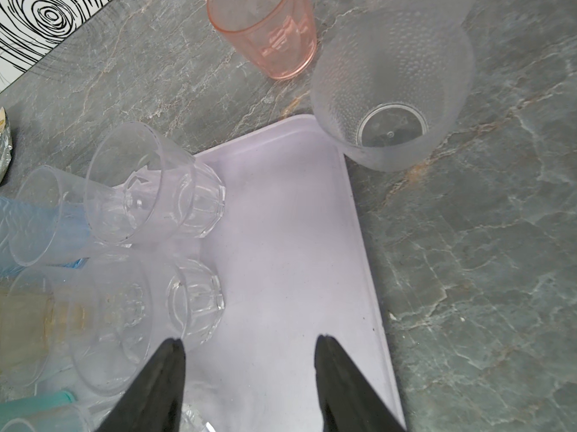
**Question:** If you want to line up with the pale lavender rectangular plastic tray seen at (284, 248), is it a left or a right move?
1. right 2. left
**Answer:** 1

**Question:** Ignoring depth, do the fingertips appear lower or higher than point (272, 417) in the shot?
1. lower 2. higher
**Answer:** 2

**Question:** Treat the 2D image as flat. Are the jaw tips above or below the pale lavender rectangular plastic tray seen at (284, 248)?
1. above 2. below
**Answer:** 2

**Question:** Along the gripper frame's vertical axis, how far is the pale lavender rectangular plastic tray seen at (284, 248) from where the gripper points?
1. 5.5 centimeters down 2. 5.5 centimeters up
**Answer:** 1

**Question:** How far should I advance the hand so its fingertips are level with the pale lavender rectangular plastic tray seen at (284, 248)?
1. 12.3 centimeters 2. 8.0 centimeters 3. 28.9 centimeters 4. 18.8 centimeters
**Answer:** 1

